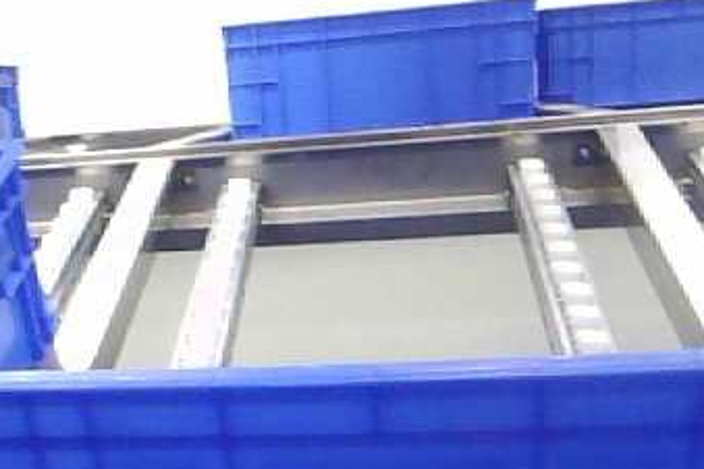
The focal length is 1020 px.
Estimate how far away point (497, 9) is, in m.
1.408
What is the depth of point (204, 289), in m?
0.906
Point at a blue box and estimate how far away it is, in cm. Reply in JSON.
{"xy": [449, 61], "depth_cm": 143.9}
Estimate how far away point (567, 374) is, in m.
0.435
